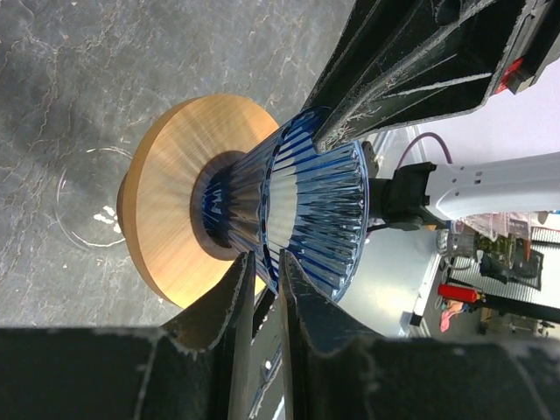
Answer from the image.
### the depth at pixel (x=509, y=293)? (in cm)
Around 381.3 centimetres.

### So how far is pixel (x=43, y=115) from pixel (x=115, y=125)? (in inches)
Around 2.1 inches.

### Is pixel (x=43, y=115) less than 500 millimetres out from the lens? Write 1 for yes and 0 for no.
1

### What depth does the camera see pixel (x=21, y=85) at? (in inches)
Around 9.6 inches.

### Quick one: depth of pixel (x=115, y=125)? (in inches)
Around 11.7 inches.

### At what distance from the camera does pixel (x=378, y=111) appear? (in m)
Around 0.172 metres.

